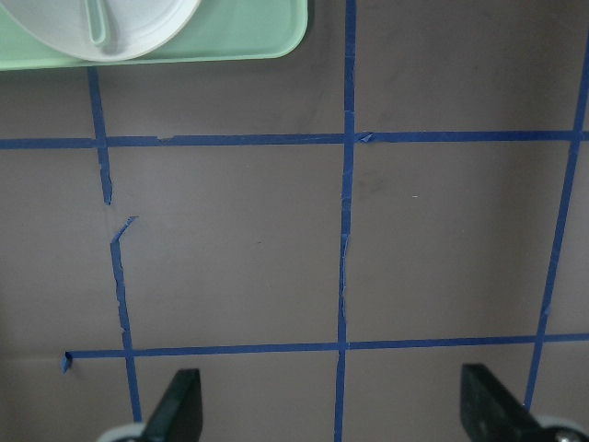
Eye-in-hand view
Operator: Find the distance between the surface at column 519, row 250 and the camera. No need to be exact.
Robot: 48 cm
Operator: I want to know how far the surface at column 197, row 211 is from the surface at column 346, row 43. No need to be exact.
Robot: 22 cm
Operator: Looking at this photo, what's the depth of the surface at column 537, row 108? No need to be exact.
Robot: 43 cm
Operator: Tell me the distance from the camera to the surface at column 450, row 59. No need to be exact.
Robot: 41 cm
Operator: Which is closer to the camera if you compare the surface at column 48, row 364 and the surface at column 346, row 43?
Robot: the surface at column 346, row 43
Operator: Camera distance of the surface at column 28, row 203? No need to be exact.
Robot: 43 cm
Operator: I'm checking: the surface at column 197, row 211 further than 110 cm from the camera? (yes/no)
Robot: no
